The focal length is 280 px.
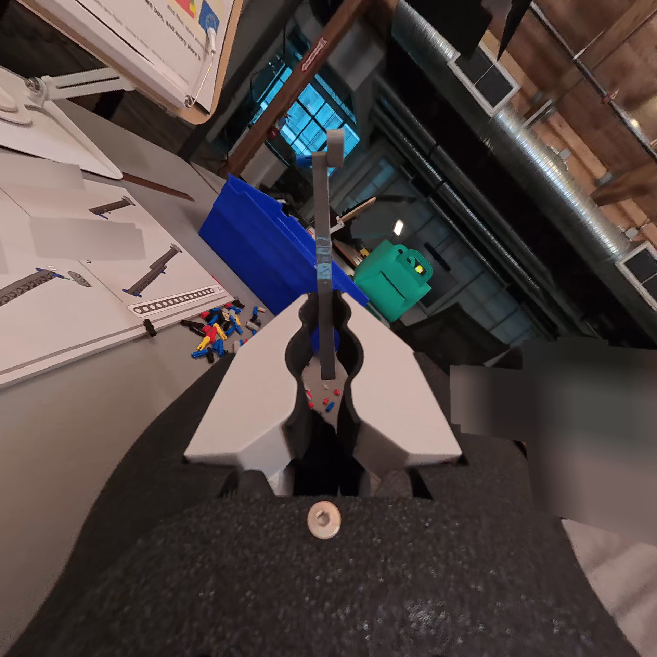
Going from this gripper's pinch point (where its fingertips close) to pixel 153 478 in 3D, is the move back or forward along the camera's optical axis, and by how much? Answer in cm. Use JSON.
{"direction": "back", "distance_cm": 9.3}

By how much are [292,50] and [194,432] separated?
6839 millimetres

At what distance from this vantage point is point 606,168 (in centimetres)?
325.7

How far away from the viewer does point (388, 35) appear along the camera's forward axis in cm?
416.1

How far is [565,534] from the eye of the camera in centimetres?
5.2

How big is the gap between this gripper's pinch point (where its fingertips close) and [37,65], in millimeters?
3221

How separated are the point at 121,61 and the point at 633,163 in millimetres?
4641

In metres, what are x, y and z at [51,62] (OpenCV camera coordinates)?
(-2.159, -2.079, 2.151)

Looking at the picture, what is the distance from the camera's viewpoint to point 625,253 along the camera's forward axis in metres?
2.921

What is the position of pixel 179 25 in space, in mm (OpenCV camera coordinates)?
(-157, -319, 291)

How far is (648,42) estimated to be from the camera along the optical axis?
7.070 ft

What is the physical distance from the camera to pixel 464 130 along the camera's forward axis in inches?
166.46

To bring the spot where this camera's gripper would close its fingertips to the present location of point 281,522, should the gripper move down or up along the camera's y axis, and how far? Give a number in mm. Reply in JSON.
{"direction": "down", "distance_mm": 49}

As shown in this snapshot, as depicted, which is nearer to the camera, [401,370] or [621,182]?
[401,370]

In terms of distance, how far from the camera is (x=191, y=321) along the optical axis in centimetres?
27.2

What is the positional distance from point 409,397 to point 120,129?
674 mm

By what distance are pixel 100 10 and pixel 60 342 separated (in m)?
0.277

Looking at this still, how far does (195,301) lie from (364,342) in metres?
0.257

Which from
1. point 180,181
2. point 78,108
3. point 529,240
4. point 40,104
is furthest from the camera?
point 529,240

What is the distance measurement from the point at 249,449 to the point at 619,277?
4.429 meters

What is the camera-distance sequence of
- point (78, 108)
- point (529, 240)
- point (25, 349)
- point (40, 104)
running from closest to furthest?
point (25, 349)
point (40, 104)
point (78, 108)
point (529, 240)

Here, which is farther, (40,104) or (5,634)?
(40,104)

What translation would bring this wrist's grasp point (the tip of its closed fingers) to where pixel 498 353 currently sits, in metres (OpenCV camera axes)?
(0.688, 0.116, 0.963)

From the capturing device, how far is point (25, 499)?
12.0 cm

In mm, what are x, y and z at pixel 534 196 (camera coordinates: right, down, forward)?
(2389, -1533, 3194)

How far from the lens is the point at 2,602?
9.9 centimetres

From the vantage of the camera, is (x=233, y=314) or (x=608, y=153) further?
(x=608, y=153)
